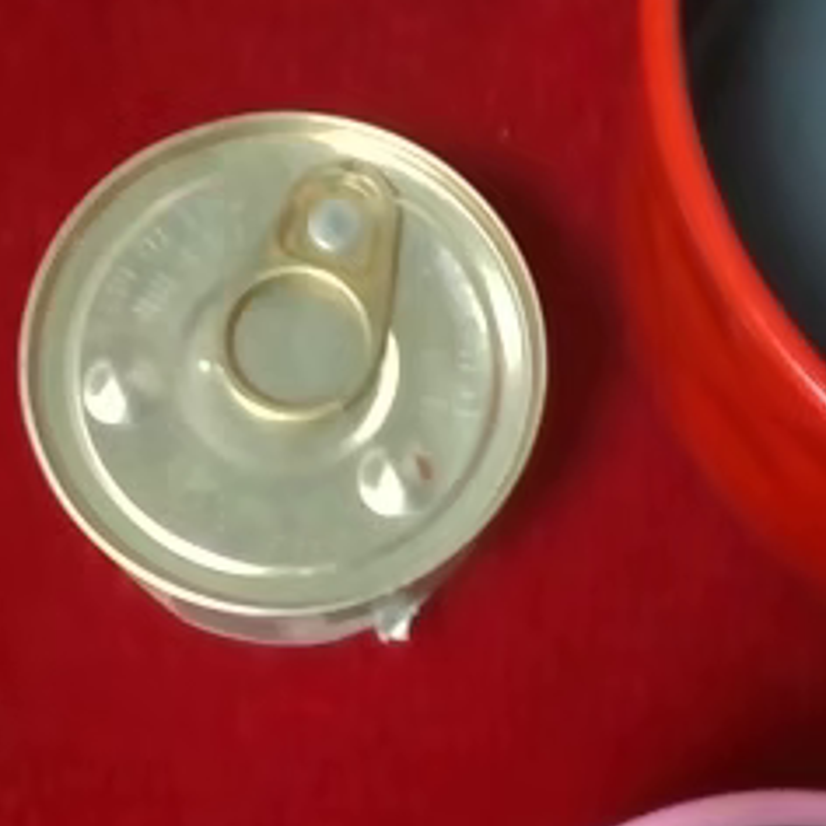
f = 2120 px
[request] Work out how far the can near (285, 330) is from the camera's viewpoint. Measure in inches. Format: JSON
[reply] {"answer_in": 10.7}
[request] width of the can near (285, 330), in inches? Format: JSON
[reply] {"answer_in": 2.6}
